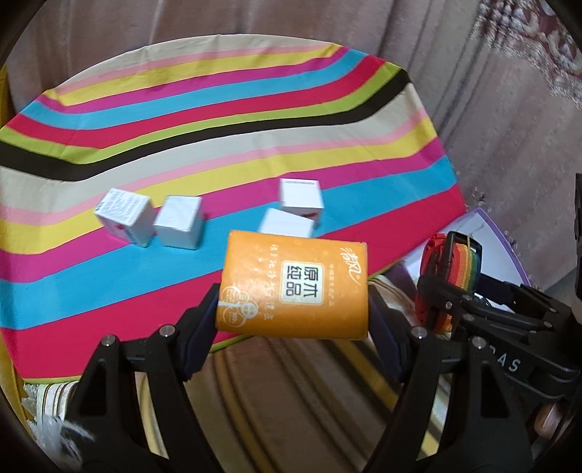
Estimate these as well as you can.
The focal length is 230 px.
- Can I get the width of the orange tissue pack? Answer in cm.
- 5 centimetres.
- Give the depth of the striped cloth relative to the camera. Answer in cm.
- 36 centimetres.
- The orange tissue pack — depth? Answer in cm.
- 10 centimetres.
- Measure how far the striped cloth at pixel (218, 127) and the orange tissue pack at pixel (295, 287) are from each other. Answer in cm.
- 36 centimetres.
